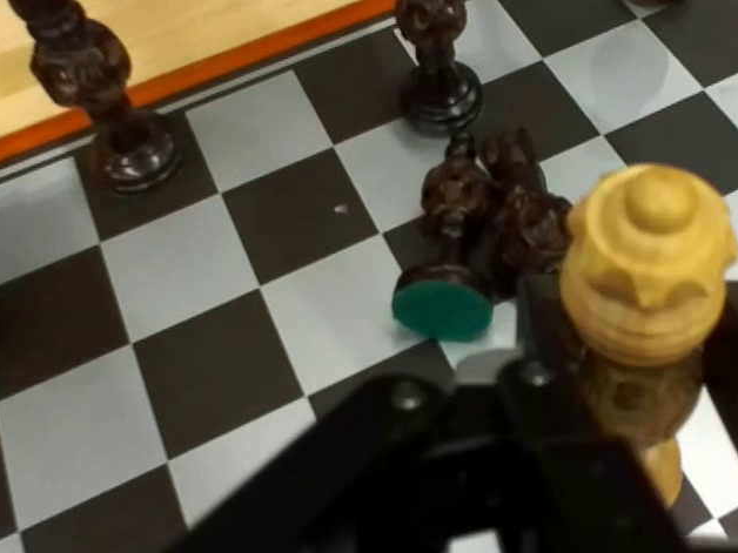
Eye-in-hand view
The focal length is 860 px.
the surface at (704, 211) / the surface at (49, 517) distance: 7.4 inches
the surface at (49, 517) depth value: 9.5 inches
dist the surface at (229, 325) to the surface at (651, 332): 5.9 inches
